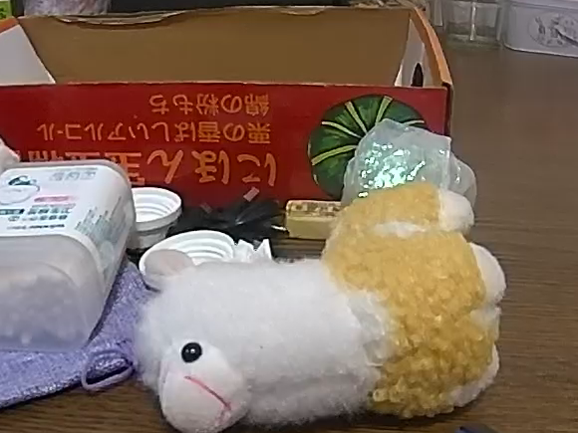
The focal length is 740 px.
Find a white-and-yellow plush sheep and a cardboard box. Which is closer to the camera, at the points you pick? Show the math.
White-and-yellow plush sheep: at (393, 322), depth: about 21.0 cm
Cardboard box: at (215, 106), depth: about 35.2 cm
Depths: 21.0 < 35.2
Answer: white-and-yellow plush sheep
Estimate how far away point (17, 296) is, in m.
0.264
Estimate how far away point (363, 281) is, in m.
0.217
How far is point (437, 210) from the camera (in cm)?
25.9
